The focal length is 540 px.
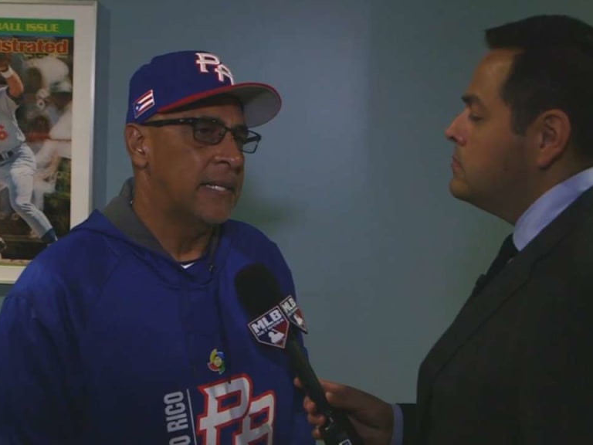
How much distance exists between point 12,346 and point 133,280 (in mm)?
202

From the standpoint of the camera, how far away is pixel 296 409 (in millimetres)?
1113

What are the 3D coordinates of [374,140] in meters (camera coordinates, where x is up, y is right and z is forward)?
(0.22, 0.21, 1.43)

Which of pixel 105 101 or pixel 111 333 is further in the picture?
pixel 105 101

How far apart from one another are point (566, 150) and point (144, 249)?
2.30 ft

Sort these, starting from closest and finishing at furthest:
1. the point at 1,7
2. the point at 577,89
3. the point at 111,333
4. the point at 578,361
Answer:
the point at 578,361 < the point at 577,89 < the point at 111,333 < the point at 1,7

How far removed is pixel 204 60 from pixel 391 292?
788 millimetres

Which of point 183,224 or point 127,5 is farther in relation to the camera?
point 127,5

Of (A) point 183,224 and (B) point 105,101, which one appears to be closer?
(A) point 183,224

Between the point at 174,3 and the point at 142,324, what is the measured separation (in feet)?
2.90

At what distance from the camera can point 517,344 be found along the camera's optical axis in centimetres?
63

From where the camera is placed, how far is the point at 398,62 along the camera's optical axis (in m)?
1.41

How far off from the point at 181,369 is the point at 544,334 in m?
0.60

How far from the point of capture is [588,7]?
54.9 inches

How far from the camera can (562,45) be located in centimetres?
70

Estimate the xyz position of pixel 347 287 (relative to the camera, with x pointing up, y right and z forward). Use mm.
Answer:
(-176, 137, 1462)

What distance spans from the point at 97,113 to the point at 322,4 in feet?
2.12

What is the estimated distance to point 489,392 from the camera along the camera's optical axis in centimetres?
66

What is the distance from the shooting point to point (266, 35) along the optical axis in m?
1.42

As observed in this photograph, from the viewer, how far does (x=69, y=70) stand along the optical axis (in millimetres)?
1414

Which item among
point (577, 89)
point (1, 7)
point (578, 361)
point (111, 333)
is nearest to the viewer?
point (578, 361)

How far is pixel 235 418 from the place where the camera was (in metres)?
0.99

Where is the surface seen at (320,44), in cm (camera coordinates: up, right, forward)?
(46, 6, 141)
